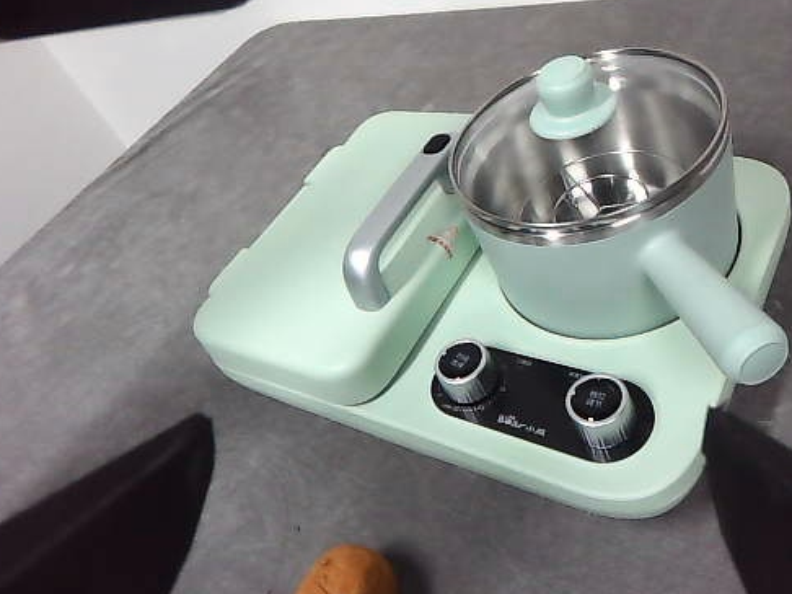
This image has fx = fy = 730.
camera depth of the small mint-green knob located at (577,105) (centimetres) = 38.7
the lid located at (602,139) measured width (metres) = 0.097
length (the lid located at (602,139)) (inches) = 6.0
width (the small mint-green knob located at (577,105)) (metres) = 0.042
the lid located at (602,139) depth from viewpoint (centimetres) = 41.9
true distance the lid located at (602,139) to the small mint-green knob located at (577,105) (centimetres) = 4.0
